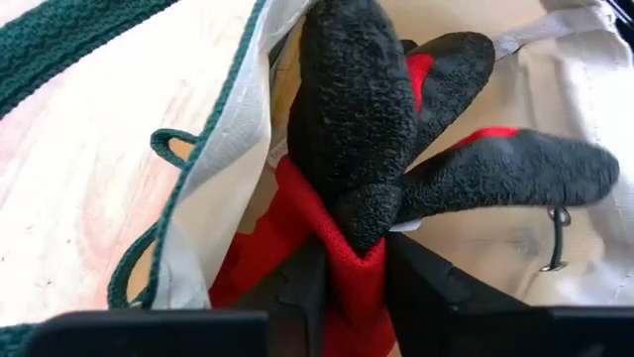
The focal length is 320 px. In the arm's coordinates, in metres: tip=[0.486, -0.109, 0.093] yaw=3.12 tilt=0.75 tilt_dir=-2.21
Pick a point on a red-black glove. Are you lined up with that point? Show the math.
Red-black glove: at (397, 149)
Spot straight below the gripper: (348, 237)
Error right in the image ≈ -0.006 m, ignoring height (the point only appears right of the landing spot because of the viewpoint)
Error up in the image ≈ 0.021 m
Image right, in the arm's axes = (cos(yaw), sin(yaw)) = (cos(3.12), sin(3.12)) = (-1.000, 0.022)
Image up, in the arm's axes = (-sin(yaw), cos(yaw)) = (-0.022, -1.000)
Move = error right * image right + error up * image up = -0.006 * (-1.000, 0.022) + 0.021 * (-0.022, -1.000) = (0.006, -0.021) m
Target = tip + move = (0.486, -0.109) + (0.006, -0.021) = (0.492, -0.130) m
Length of the move = sqrt(0.006^2 + (-0.021)^2) = 0.022 m
Lined up (within 0.02 m)? 0.022 >= 0.02, so no
